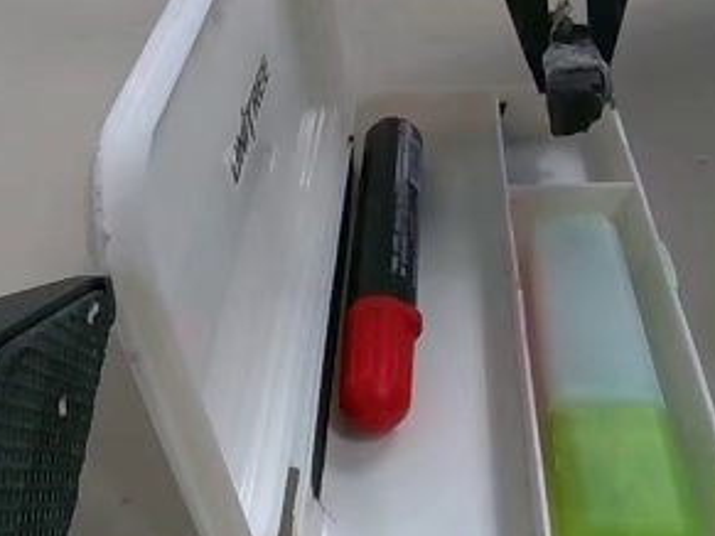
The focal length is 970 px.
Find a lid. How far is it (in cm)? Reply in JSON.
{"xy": [222, 141], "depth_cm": 17.3}
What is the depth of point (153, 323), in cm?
13.2
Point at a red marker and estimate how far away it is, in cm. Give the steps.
Location: (382, 306)
Edge pixels: (353, 273), (417, 277)
Apparent span = √((417 - 353)² + (277 - 273)²) = 64 px
Actual span ≈ 1.5 cm
Distance from the camera = focal length · actual span / apparent span = 970 · 1.5 / 64 = 22.7 cm
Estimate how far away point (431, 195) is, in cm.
28.5
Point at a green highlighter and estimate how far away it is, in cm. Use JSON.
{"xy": [627, 527], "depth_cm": 17.9}
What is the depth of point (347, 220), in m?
0.27
